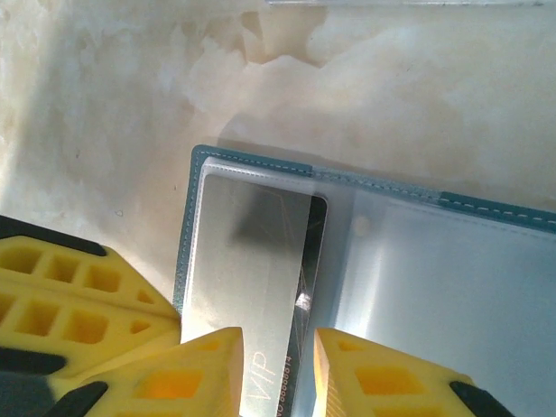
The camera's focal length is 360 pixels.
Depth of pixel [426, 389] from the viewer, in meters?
roughly 0.061 meters

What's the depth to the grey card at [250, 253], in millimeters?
roughly 137 millimeters

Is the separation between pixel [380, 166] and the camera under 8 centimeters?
no

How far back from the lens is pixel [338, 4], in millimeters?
roughly 121 millimeters

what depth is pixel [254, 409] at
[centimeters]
roughly 13.6 centimeters

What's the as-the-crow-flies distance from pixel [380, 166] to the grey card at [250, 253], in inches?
roughly 2.3 inches

